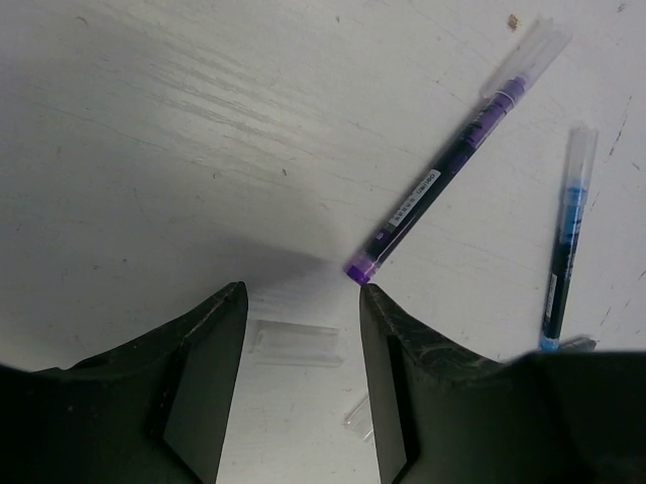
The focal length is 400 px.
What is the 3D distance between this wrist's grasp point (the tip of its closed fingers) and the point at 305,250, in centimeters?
1.7

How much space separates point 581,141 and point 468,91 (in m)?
0.089

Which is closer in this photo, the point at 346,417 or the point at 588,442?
the point at 588,442

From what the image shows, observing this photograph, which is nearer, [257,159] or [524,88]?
[257,159]

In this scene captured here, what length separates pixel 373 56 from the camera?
0.144 m

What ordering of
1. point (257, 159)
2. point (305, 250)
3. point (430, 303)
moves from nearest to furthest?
1. point (257, 159)
2. point (305, 250)
3. point (430, 303)

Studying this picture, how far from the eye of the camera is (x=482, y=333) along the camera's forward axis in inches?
8.97

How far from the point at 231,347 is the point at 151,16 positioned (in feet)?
0.332

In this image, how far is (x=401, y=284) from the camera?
7.37 inches

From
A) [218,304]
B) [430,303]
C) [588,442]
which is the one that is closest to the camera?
[588,442]

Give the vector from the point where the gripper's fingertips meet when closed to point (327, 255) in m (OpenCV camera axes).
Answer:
(0.010, -0.013, 0.015)

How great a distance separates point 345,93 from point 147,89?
0.067 m

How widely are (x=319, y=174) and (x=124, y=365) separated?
0.100m

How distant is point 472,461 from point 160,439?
0.054 m

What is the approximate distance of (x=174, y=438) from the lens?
0.079 m

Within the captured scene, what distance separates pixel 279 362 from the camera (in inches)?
6.73

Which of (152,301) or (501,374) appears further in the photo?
(152,301)

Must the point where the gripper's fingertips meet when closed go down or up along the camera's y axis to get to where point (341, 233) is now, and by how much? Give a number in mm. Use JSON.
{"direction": "up", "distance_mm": 22}

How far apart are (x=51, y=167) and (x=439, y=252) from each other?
0.521 feet

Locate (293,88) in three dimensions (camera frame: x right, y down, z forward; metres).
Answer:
(-0.008, -0.054, 0.135)

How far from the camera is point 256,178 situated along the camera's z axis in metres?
0.140

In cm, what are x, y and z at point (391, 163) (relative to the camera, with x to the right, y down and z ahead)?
(3.1, -3.4, 16.3)

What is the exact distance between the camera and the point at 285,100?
0.135 metres

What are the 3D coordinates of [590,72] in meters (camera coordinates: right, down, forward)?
(0.138, -0.087, 0.196)

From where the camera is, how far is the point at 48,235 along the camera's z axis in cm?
11.8

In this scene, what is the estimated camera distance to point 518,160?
194mm

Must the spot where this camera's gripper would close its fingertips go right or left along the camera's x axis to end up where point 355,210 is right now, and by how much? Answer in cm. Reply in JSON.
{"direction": "right", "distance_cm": 2.2}
